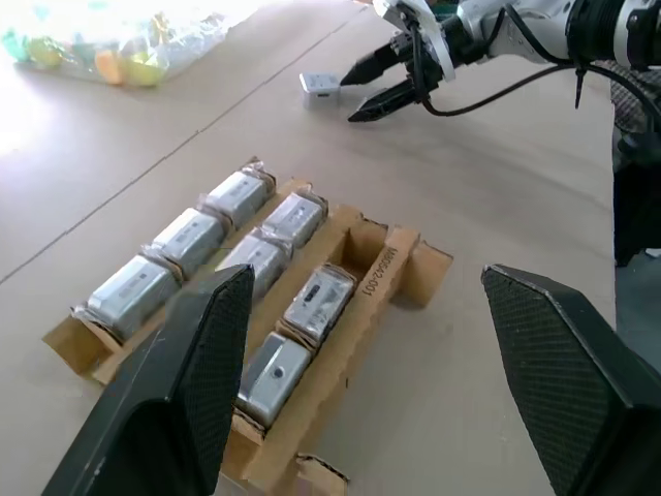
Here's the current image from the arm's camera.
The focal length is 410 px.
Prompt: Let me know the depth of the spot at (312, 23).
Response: 23.4 in.

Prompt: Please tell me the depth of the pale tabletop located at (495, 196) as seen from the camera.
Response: 14.1 in.

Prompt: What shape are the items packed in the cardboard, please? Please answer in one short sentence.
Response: They are roughly rectangular blocks.

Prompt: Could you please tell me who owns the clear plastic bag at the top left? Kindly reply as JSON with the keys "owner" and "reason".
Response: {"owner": null, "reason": "The photo doesn't show who owns the plastic bag, so I can't tell."}

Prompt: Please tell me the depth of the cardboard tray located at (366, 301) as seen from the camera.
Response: 9.3 in.

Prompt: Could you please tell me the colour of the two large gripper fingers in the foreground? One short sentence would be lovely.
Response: The gripper fingers in the foreground are black.

